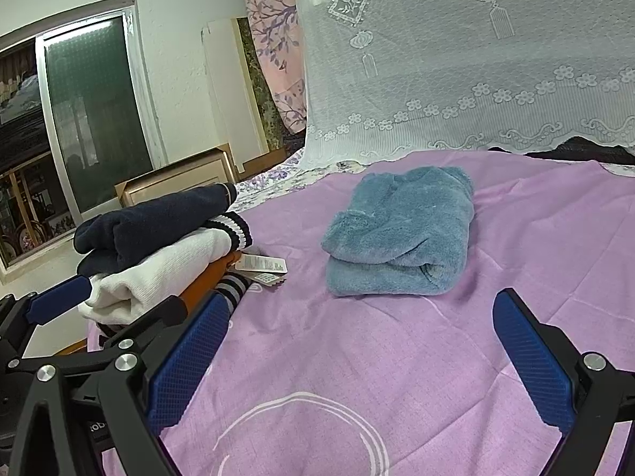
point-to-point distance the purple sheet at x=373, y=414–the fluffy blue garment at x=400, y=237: 19.1 cm
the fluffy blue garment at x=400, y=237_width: 16.8 cm
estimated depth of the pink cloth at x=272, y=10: 144.3 cm
